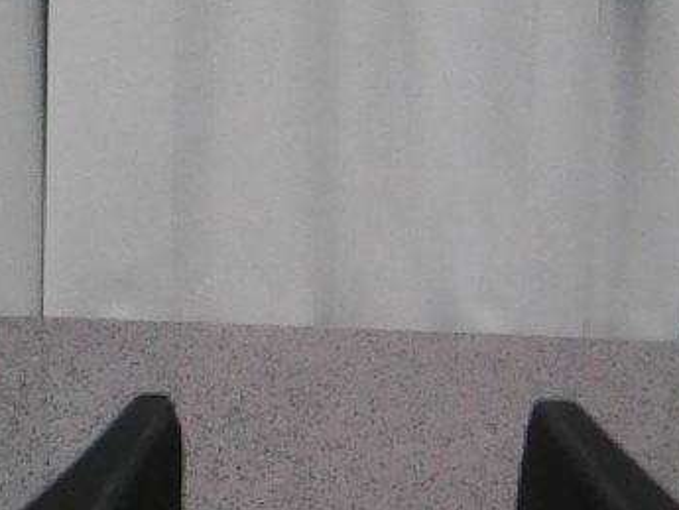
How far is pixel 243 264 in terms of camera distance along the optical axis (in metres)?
0.635

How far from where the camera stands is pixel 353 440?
52.2 centimetres

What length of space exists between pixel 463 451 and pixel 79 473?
0.442m

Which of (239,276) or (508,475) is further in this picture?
(239,276)

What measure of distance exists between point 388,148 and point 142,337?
0.654 ft

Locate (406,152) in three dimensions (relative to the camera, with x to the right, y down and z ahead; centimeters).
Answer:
(4.4, -6.8, 63.7)

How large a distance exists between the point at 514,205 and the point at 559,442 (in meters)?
0.541

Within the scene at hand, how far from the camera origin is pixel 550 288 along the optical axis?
64.9 cm

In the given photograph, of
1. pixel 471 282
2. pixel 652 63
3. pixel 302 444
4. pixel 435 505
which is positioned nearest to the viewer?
pixel 435 505

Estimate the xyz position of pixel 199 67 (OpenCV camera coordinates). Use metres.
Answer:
(-0.084, -0.113, 0.579)

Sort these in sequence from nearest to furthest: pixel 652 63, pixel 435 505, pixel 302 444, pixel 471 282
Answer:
pixel 435 505, pixel 302 444, pixel 652 63, pixel 471 282

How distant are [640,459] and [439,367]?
0.446 feet

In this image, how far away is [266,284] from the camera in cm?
64.2

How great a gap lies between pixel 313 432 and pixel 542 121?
0.244 meters

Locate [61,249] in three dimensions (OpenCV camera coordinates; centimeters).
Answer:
(-17.6, -0.4, 62.2)

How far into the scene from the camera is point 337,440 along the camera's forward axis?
0.521 meters

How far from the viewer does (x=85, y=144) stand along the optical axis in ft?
1.955

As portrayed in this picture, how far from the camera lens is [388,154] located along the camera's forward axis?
2.094 feet

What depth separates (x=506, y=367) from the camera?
0.614 m

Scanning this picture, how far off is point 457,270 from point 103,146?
24.4cm

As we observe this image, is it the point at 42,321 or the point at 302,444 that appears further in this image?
the point at 42,321

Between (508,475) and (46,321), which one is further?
(46,321)

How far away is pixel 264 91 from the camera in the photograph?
1.953 ft
